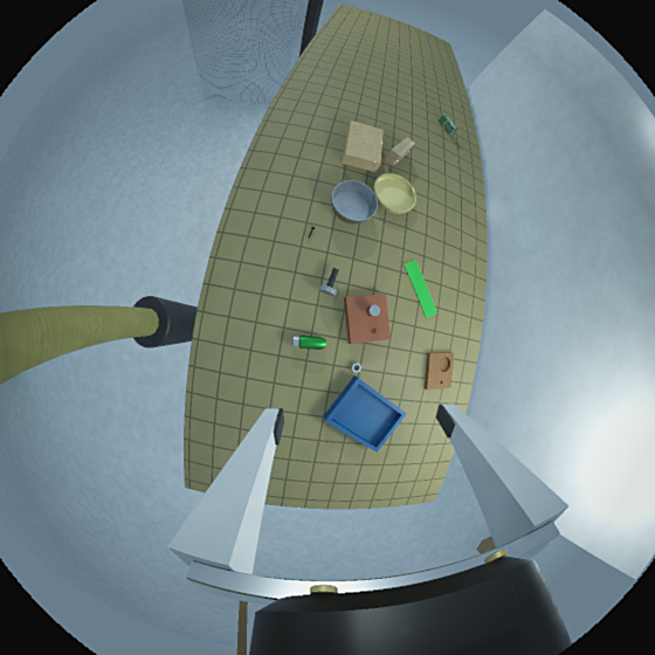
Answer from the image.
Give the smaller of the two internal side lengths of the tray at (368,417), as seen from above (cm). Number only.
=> 7.7
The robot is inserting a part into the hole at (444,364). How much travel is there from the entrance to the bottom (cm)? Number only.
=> 0.8
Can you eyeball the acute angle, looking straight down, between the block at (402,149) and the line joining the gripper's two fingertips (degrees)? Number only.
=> 51
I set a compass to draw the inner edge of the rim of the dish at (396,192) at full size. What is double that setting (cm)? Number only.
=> 8.5
